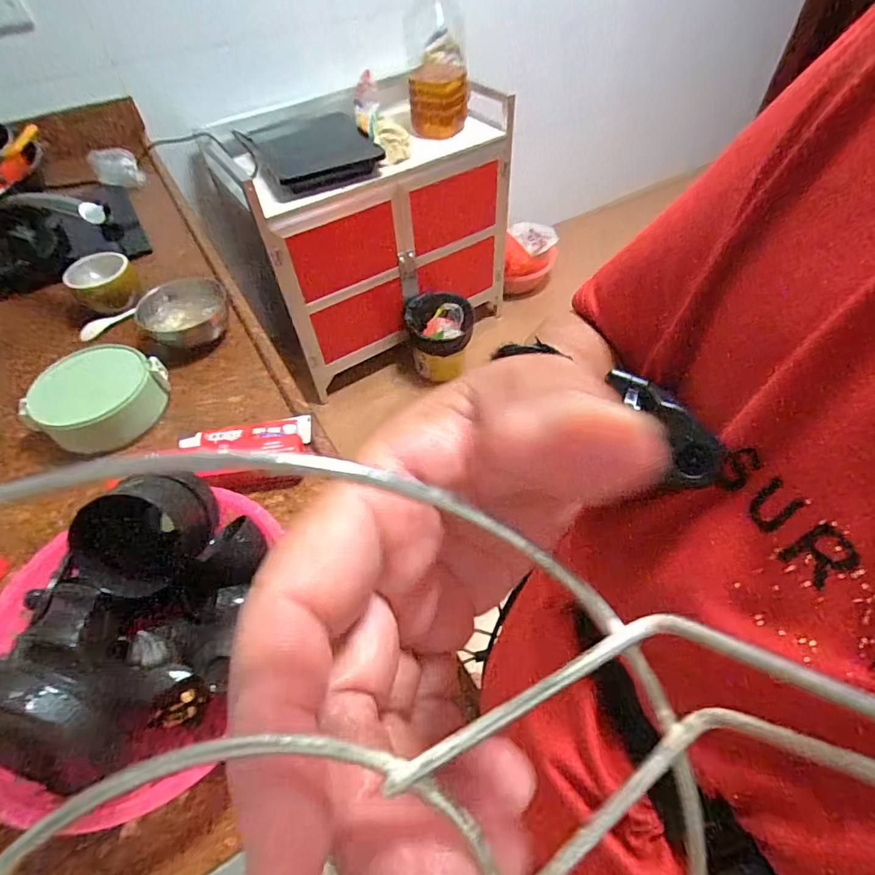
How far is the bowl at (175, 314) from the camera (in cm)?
71.9
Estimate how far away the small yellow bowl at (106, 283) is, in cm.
76.5
